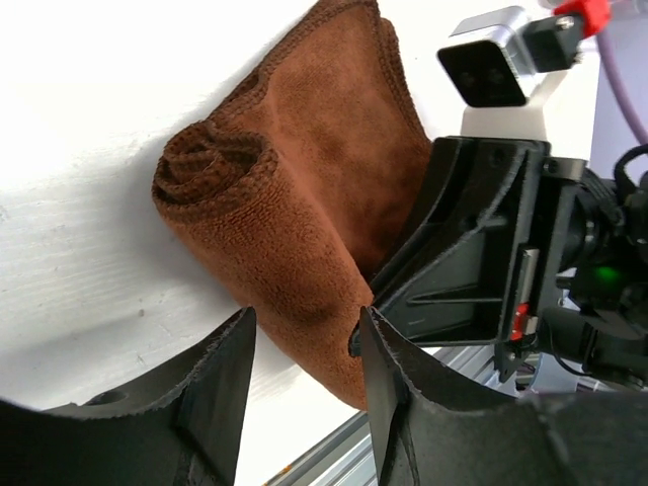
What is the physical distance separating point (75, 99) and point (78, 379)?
0.110m

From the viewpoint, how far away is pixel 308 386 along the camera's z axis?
0.253 metres

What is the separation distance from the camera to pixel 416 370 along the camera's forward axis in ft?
0.285

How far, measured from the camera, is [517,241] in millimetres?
184

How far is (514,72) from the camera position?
176mm

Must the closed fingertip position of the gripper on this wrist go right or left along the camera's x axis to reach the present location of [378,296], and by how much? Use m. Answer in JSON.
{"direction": "right", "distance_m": 0.030}

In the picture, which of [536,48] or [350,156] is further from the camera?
[350,156]

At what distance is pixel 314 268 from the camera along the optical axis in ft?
0.502

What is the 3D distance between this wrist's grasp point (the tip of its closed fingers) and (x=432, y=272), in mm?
69

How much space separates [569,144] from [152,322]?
581 millimetres

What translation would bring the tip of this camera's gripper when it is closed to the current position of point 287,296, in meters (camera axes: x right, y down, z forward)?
(-0.009, -0.004, 0.010)

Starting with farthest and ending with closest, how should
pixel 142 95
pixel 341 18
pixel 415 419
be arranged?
pixel 341 18 > pixel 142 95 > pixel 415 419

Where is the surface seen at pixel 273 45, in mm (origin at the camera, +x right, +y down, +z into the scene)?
(-29, -102, 199)

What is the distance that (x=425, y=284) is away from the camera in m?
0.187

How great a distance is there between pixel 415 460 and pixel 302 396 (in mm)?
197

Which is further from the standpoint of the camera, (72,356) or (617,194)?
(617,194)

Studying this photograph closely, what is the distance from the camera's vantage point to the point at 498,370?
0.458 metres

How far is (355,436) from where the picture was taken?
29.6cm

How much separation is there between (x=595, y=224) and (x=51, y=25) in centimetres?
26.0

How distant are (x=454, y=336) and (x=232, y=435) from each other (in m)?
0.125

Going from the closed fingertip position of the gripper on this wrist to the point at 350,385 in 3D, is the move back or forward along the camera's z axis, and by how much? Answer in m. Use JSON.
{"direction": "forward", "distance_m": 0.036}

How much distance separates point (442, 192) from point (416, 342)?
0.075 m

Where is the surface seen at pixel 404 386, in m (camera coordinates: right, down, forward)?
(0.015, 0.028, 0.077)

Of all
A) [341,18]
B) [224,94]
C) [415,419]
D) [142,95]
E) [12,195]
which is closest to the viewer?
[415,419]

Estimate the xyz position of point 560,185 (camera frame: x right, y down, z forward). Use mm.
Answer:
(105, -28, 178)

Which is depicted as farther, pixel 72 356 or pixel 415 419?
pixel 72 356

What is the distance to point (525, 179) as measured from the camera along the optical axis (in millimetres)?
175
